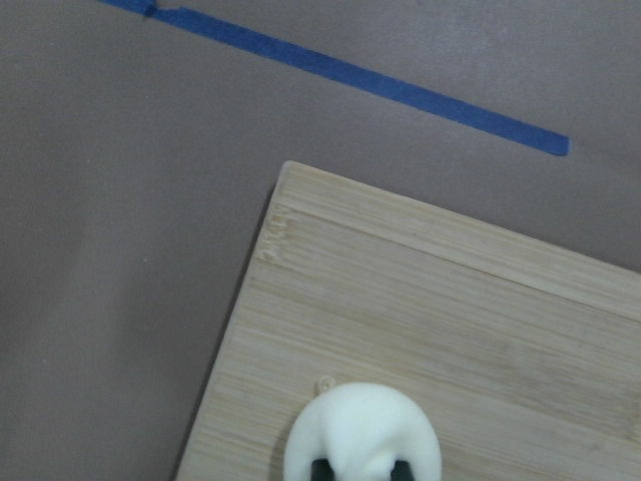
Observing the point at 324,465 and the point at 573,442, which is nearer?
the point at 324,465

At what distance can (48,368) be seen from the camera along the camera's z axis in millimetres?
187

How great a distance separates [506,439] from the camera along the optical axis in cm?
17.8

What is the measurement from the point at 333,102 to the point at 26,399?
17.7 centimetres

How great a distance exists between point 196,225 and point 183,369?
2.33 inches

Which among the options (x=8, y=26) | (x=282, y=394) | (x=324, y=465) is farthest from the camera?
(x=8, y=26)

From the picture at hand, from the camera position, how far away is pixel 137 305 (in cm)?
19.1

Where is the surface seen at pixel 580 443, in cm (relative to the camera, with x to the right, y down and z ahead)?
(10.1, 8.0, 18.0)

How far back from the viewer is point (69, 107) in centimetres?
19.8

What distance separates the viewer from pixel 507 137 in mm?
209

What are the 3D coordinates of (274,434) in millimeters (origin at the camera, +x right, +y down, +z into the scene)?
(-18, 73, 174)

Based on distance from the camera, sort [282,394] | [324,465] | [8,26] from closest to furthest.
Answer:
[324,465] < [282,394] < [8,26]

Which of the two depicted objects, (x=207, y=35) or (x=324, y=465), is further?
(x=207, y=35)

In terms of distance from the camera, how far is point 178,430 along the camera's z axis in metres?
0.19

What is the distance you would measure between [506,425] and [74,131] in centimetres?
21.3

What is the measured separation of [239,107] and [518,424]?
172mm

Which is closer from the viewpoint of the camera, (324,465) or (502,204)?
(324,465)

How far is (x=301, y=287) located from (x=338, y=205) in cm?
3.5

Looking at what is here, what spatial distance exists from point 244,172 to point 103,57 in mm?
80

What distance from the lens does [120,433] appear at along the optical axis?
0.19 metres

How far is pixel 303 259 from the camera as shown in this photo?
7.14 inches

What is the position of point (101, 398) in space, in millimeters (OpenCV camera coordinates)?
(-89, 64, 187)

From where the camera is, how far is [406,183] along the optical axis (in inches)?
7.99
